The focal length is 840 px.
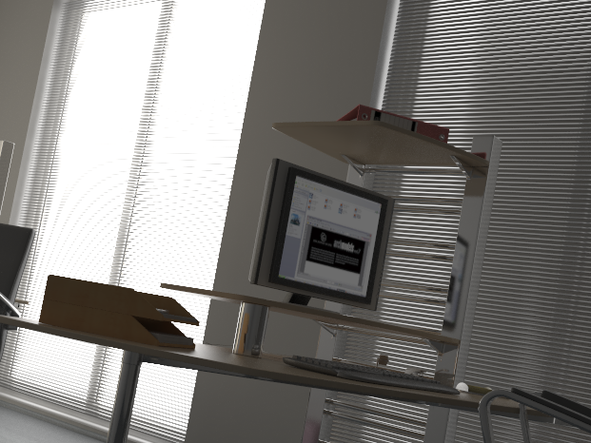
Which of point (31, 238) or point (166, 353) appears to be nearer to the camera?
point (166, 353)

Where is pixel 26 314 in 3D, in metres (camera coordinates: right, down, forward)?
(-1.88, 0.65, 5.76)

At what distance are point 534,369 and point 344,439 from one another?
959mm

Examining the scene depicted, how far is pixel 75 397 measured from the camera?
5256 millimetres

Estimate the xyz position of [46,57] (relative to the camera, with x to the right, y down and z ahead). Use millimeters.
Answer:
(-1777, -1171, 5964)

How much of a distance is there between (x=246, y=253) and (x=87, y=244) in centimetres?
154

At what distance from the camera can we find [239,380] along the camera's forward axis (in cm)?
431

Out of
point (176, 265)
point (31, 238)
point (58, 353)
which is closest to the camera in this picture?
point (31, 238)

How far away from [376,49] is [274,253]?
2056 millimetres

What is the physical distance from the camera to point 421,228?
156 inches

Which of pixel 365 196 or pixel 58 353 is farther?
pixel 58 353

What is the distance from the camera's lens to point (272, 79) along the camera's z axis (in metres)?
4.61

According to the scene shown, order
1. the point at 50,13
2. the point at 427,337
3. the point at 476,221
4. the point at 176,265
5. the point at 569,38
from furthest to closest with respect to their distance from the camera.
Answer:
the point at 50,13, the point at 176,265, the point at 569,38, the point at 476,221, the point at 427,337

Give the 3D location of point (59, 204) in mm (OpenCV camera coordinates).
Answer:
(-1584, -113, 5580)

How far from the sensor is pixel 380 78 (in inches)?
168

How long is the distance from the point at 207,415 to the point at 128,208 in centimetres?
157

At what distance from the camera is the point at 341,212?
104 inches

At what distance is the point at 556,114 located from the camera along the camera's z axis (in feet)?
12.2

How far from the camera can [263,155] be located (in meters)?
4.53

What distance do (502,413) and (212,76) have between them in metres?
3.31

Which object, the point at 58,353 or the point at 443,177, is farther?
the point at 58,353

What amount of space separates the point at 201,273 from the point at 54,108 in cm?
188

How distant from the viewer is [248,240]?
446 cm
